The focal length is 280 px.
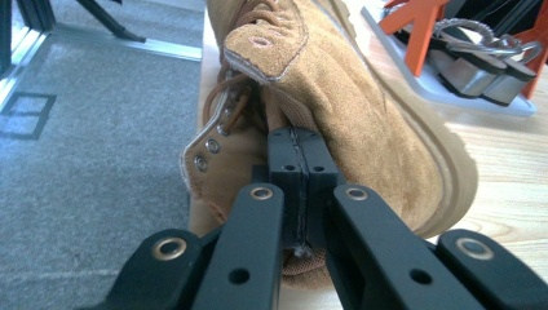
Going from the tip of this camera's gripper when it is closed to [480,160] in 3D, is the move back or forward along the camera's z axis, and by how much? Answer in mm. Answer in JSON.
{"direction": "forward", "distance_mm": 216}

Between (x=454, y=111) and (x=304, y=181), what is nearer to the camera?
(x=304, y=181)

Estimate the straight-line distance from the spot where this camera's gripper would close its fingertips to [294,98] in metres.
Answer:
0.028

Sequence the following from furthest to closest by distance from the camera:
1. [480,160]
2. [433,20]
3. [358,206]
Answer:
[433,20]
[480,160]
[358,206]

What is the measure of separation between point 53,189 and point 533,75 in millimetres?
1045

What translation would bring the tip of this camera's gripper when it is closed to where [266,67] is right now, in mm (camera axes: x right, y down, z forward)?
(-13, -37, 2)

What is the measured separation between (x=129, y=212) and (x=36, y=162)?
0.303 metres

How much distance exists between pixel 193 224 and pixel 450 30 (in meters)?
0.595

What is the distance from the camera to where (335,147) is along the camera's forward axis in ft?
0.390

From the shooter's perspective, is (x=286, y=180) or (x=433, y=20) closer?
(x=286, y=180)

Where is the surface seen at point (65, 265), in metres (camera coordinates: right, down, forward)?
(-0.499, 0.264, 0.666)

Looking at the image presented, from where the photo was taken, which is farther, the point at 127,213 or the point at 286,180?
the point at 127,213

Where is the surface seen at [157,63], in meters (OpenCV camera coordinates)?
(-0.491, -0.384, 1.175)

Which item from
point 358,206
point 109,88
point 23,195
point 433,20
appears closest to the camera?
point 358,206

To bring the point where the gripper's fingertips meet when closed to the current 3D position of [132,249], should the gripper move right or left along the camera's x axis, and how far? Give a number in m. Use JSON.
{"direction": "left", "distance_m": 0.380}

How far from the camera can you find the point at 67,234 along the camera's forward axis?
2.313ft

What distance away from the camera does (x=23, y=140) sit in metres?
0.816

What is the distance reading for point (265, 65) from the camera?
0.114m

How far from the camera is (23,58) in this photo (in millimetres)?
968

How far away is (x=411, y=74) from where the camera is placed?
0.391 m

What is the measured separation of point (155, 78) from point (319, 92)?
1.153m

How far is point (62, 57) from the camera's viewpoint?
1044mm

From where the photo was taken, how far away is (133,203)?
2.628 feet

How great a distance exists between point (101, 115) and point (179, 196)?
1.318 ft

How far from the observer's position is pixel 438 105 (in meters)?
0.381

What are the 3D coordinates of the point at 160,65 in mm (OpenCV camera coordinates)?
(-475, -379, 1175)

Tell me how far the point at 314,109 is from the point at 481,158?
0.312 m
